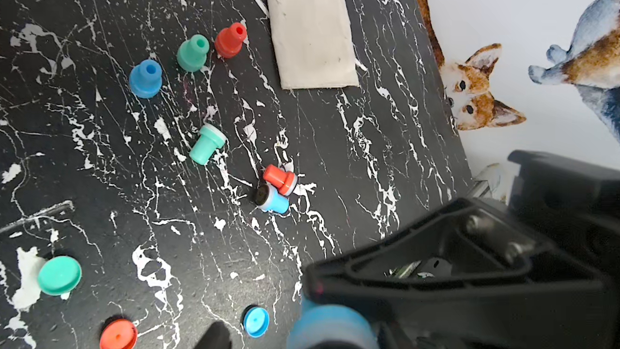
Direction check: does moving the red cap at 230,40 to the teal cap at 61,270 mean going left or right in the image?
Left

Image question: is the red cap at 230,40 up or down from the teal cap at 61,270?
Up

